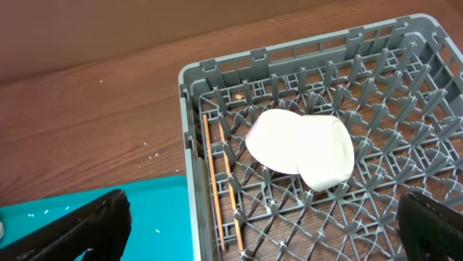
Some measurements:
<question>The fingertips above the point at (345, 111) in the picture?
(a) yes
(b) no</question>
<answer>b</answer>
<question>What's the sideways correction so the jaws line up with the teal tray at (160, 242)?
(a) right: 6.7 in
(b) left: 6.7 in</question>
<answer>b</answer>
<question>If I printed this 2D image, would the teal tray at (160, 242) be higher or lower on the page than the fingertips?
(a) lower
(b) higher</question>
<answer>a</answer>
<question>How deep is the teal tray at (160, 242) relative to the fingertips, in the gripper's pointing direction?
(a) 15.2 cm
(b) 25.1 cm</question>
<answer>b</answer>
